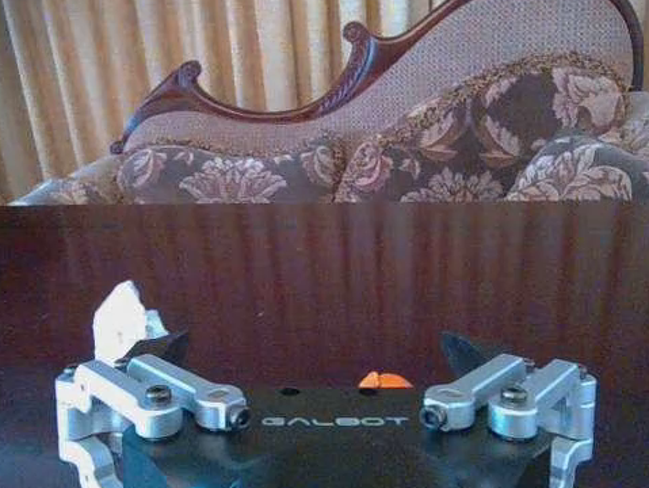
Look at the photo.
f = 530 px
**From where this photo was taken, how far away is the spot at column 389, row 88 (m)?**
1.630 m.

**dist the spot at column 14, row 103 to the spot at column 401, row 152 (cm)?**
201.5 cm.

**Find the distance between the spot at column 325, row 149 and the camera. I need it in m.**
1.587 m.

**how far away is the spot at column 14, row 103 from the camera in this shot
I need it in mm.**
2429 mm.

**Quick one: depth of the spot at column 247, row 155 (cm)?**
163.9 cm.

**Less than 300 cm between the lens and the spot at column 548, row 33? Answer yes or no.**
Yes.

